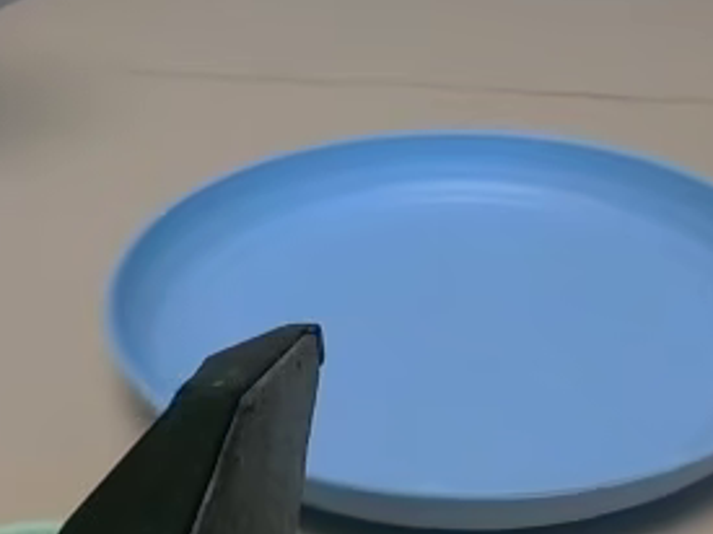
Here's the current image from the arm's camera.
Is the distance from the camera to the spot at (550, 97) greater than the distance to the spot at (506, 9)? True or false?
false

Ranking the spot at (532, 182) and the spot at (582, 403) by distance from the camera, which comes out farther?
spot at (532, 182)

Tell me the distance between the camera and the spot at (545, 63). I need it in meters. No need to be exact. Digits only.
0.52

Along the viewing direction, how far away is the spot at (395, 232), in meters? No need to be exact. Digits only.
0.34

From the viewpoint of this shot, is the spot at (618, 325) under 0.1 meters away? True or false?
false

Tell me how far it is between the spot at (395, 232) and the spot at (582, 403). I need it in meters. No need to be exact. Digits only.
0.11

